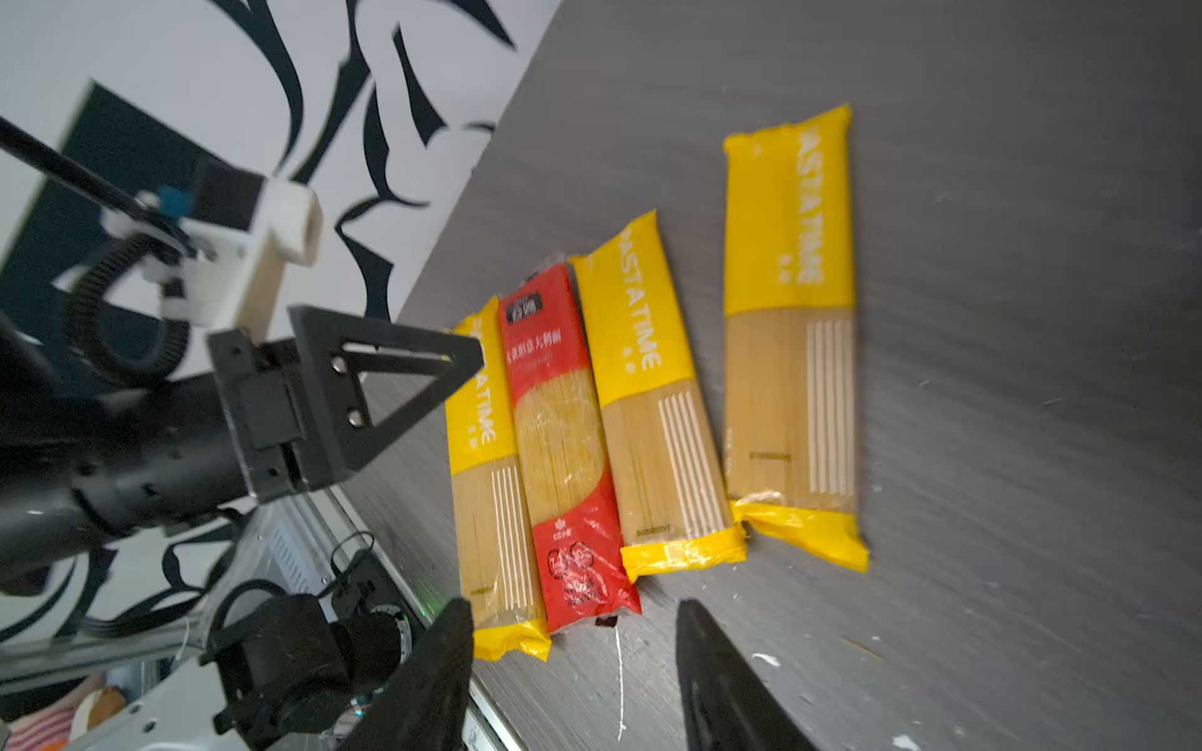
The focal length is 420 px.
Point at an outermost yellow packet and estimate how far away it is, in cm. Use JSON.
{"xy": [791, 457], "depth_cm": 27.5}
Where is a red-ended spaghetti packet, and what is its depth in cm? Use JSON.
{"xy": [557, 413], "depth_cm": 36.7}
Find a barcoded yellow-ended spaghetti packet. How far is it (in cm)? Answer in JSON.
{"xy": [498, 574], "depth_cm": 36.0}
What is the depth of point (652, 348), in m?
0.342
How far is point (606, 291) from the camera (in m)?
0.374
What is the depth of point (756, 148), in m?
0.339
